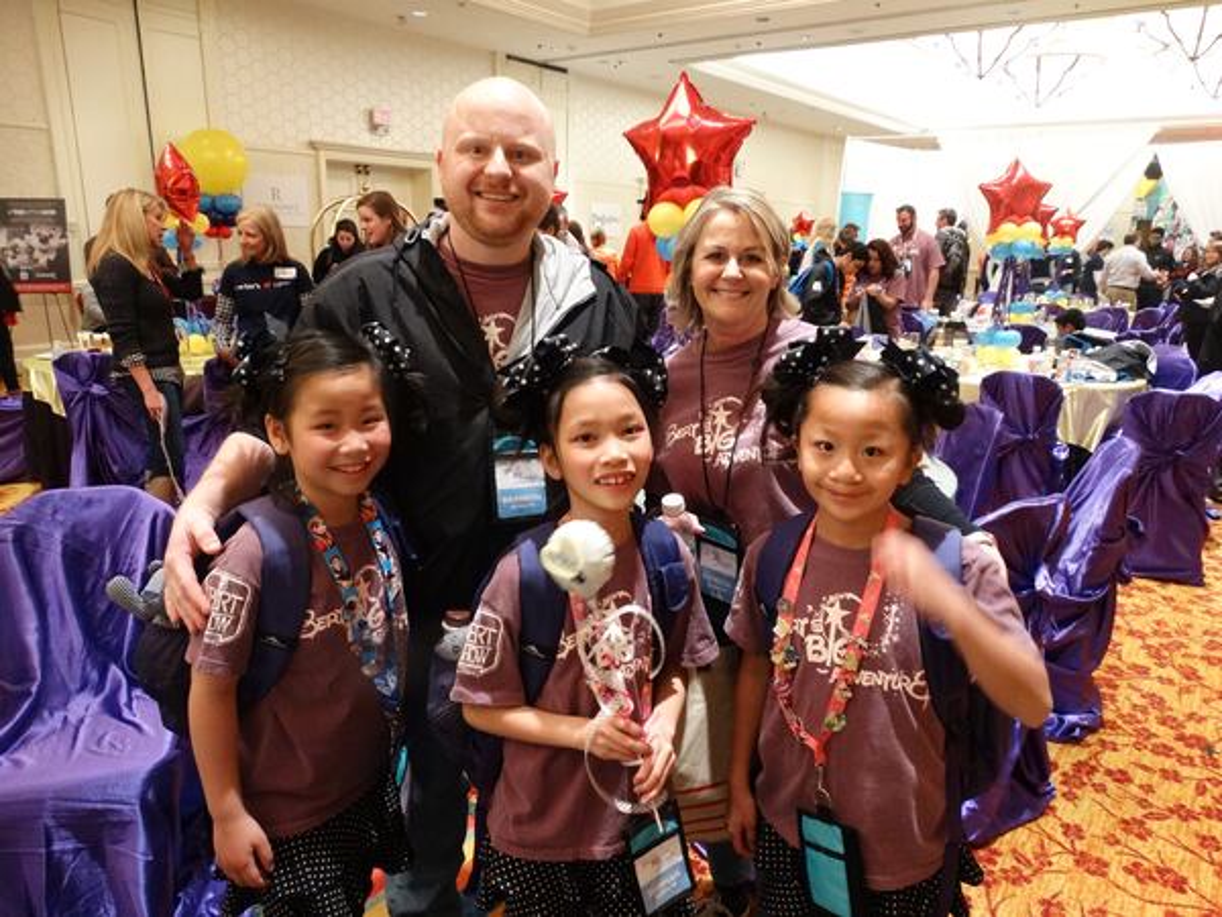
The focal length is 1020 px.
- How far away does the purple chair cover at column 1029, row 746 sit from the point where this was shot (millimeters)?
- 2188 millimeters
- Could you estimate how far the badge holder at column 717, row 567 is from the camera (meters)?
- 1.535 meters
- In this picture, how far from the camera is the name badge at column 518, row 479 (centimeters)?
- 142.8 centimeters
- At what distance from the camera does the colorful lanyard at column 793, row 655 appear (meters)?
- 1.339 meters
